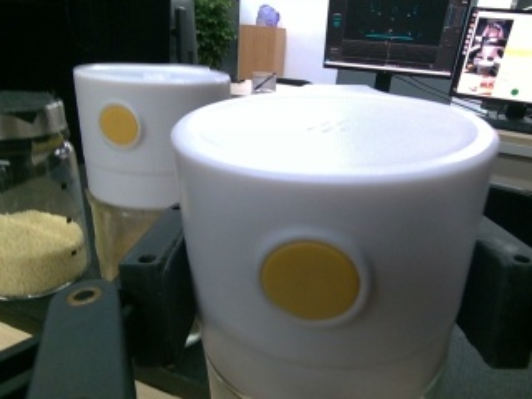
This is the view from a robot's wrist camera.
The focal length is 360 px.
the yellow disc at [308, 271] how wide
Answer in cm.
1.5 cm.
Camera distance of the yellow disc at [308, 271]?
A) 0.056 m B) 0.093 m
A
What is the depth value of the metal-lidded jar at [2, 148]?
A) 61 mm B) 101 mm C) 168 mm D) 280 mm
C
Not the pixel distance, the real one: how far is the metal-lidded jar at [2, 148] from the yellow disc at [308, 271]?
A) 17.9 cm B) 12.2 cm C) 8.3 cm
A
